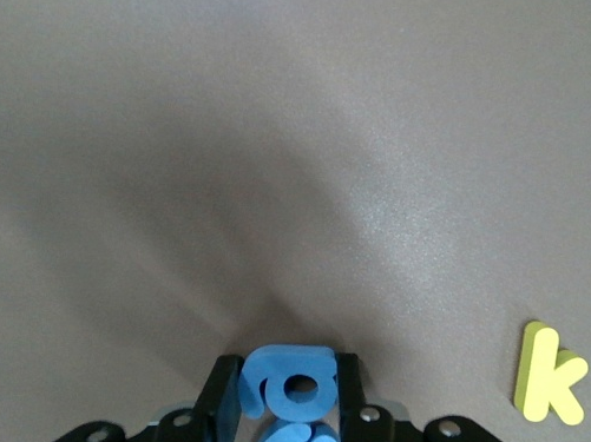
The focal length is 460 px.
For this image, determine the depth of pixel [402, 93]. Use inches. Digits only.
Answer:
5.8
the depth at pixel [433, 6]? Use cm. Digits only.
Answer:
14.6
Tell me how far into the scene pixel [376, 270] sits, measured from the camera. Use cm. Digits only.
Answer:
15.4
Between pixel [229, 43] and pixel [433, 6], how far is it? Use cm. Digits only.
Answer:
6.8
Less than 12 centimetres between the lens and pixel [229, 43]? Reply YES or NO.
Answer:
NO
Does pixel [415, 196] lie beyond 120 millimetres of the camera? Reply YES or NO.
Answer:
YES
